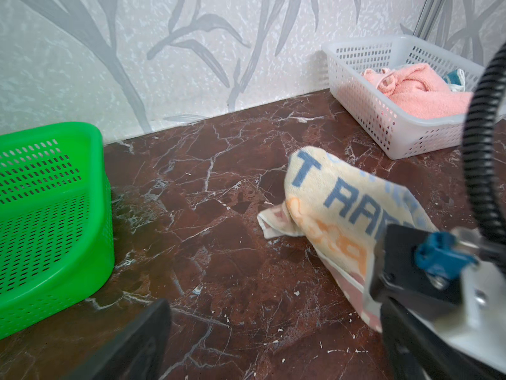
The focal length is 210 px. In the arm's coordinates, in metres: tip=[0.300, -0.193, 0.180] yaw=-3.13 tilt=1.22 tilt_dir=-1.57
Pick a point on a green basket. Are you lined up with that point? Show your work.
Green basket: at (43, 248)
Where the gripper would land if it went straight down: (272, 365)
Offset right in the image ≈ -0.316 m
Offset up in the image ≈ 0.123 m
Image right, in the arm's axes = (cos(yaw), sin(yaw)) = (cos(-3.13), sin(-3.13)) = (-1.000, -0.012)
Image up, in the arm's axes = (-sin(yaw), cos(yaw)) = (0.012, -1.000)
Move = offset right * image right + offset up * image up = -0.316 * (-1.000, -0.012) + 0.123 * (0.012, -1.000) = (0.317, -0.119) m
Goal = tip + move = (0.300, -0.193) + (0.317, -0.119) = (0.617, -0.312) m
Distance to move = sqrt(0.317^2 + (-0.119)^2) = 0.339 m
Lined up (within 0.02 m)? 0.339 >= 0.02, so no
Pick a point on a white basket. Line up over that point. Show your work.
White basket: at (406, 136)
Where the gripper would land if it went straight down: (272, 365)
Offset right in the image ≈ 0.221 m
Offset up in the image ≈ 0.268 m
Image right, in the arm's axes = (cos(yaw), sin(yaw)) = (cos(-3.13), sin(-3.13)) = (-1.000, -0.012)
Image up, in the arm's axes = (-sin(yaw), cos(yaw)) = (0.012, -1.000)
Move = offset right * image right + offset up * image up = 0.221 * (-1.000, -0.012) + 0.268 * (0.012, -1.000) = (-0.218, -0.271) m
Goal = tip + move = (0.300, -0.193) + (-0.218, -0.271) = (0.082, -0.464) m
Distance to move = sqrt((-0.218)^2 + (-0.271)^2) = 0.348 m
Lined up before the move (within 0.02 m)? 0.348 >= 0.02, so no
